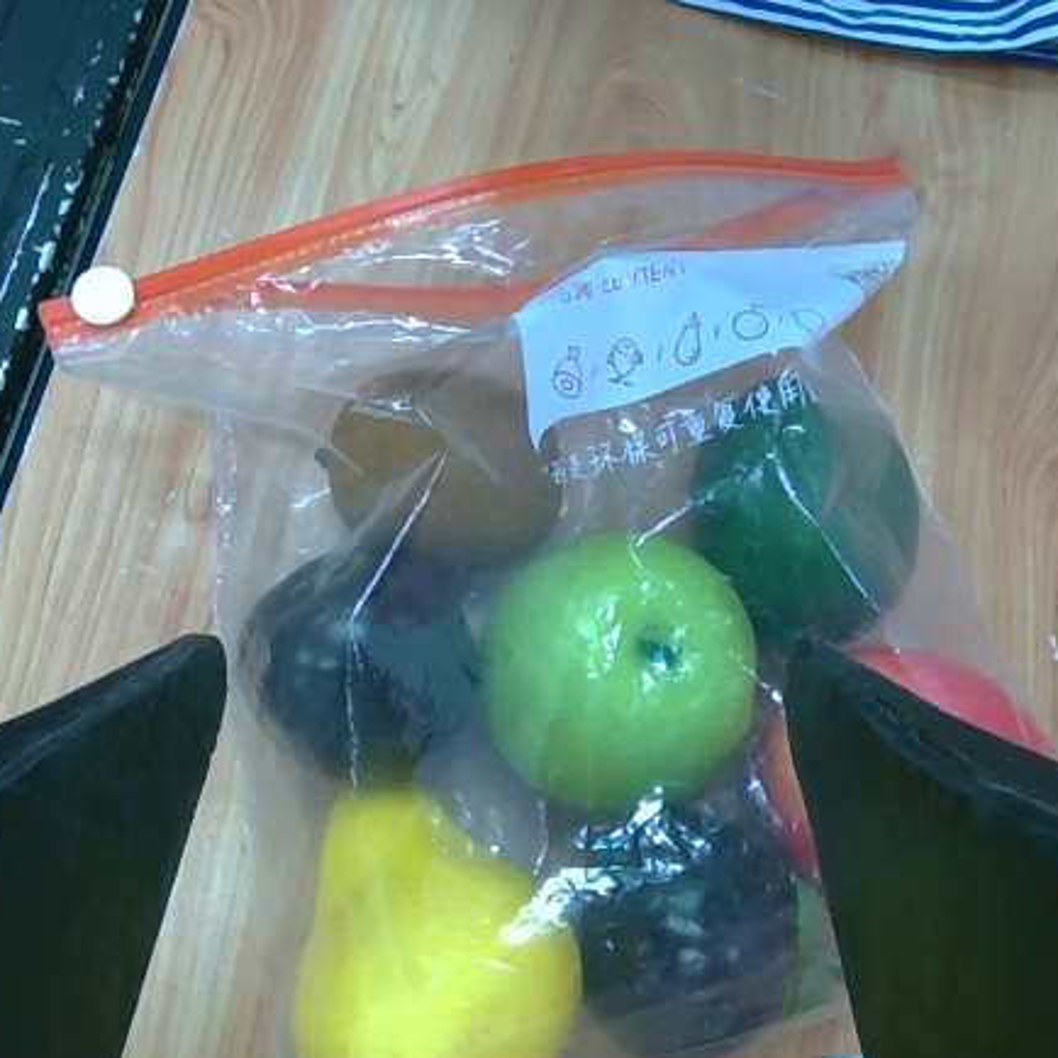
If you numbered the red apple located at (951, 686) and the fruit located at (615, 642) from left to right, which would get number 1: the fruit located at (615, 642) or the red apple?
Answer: the fruit
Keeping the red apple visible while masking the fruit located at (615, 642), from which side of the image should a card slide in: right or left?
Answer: left
